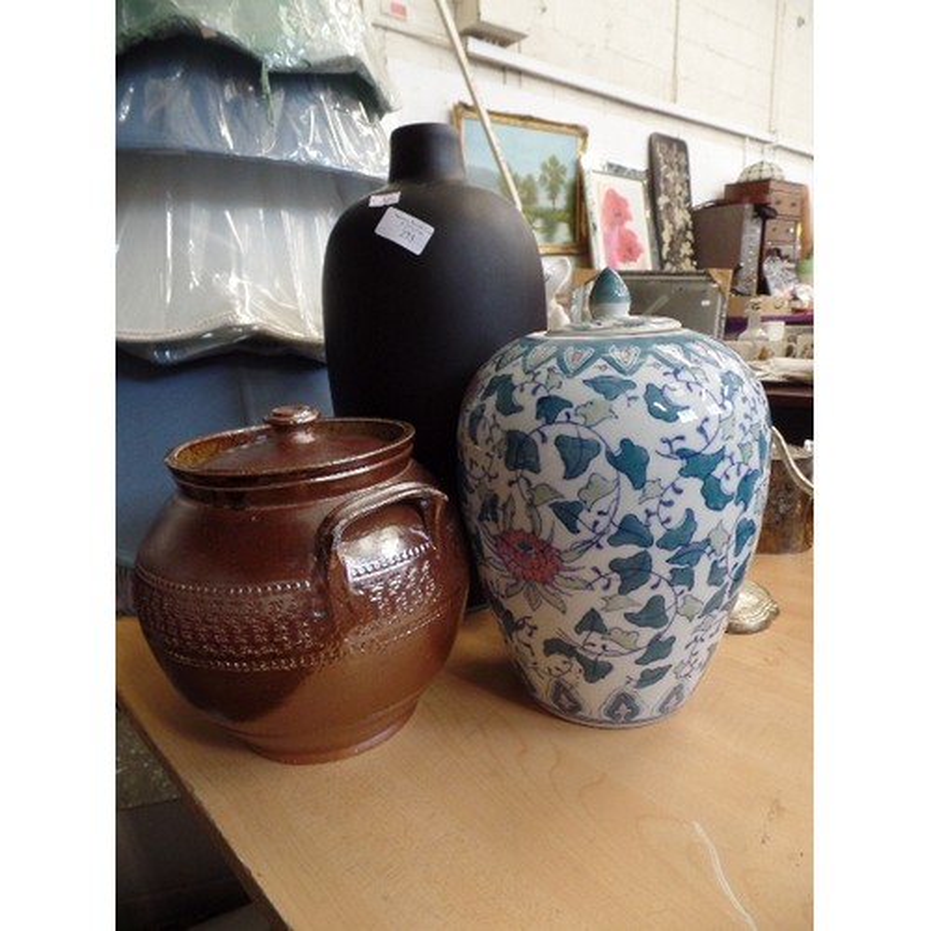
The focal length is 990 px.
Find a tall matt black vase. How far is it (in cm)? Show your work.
Pixel: (427, 291)
Edges: (416, 455), (449, 127)
Apparent size = √((449 − 416)² + (455 − 127)²) = 330 px
Physical size ≈ 24.7 cm
Distance = focal length × physical size ÷ apparent size = 990 × 24.7 ÷ 330 = 74.1 cm
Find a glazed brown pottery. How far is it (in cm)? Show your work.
Pixel: (302, 583)
Edges: (302, 762), (306, 408)
Apparent size = √((306 − 302)² + (762 − 408)²) = 354 px
Physical size ≈ 20.9 cm
Distance = focal length × physical size ÷ apparent size = 990 × 20.9 ÷ 354 = 58.4 cm
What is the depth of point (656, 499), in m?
0.592
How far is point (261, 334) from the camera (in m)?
0.875
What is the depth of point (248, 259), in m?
0.897
